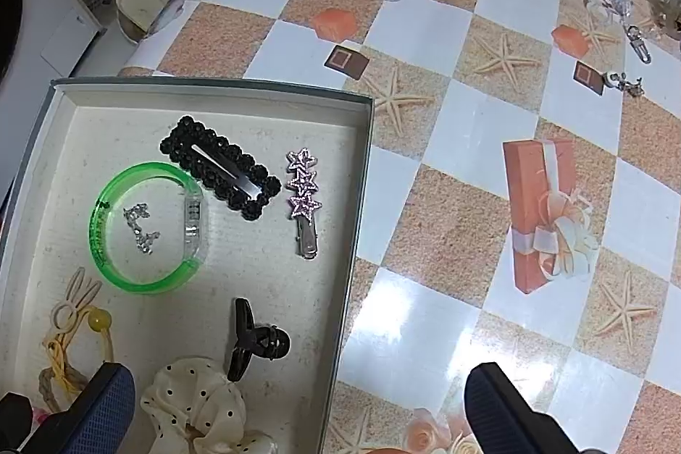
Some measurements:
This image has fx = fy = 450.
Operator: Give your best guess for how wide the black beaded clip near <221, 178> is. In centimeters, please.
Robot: 3.0
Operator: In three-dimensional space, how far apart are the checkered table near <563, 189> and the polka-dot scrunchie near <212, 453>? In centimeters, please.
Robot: 25.1
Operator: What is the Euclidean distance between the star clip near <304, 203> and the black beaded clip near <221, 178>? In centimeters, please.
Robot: 4.9
